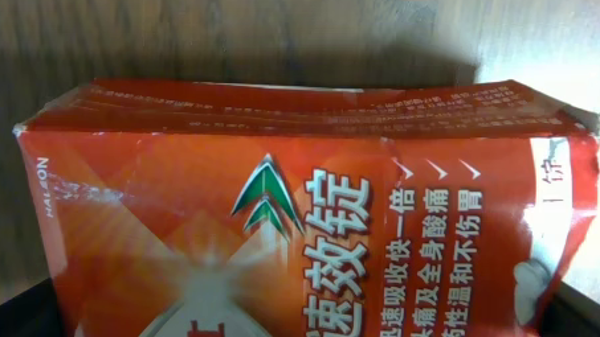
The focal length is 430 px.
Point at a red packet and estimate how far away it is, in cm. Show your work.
Position in the image: (292, 227)
Edge pixels: (41, 225), (587, 225)
Span in the image = 587 - 41 = 546 px
Physical span ≈ 8.0 cm
Distance from the camera = focal length × physical span / span in the image = 430 × 8.0 / 546 = 6.3 cm
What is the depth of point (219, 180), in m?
0.061
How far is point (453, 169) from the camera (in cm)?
6.1
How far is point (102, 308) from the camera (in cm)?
6.6
